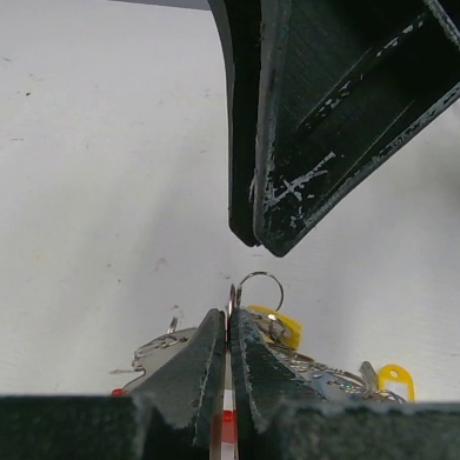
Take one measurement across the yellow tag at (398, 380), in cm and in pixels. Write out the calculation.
Actual size ≈ 2.3 cm
Endpoints: (378, 372), (413, 387)
Apparent size = √((413 - 378)² + (387 - 372)²) = 38 px
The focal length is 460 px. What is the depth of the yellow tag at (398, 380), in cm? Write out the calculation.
Depth = focal length × actual size / apparent size = 460 × 2.3 / 38 = 27.8 cm
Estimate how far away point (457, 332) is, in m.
0.306
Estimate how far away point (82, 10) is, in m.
0.588
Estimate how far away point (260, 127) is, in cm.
13.6
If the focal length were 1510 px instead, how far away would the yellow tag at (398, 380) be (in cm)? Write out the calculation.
Depth = focal length × actual size / apparent size = 1510 × 2.3 / 38 = 91.4 cm
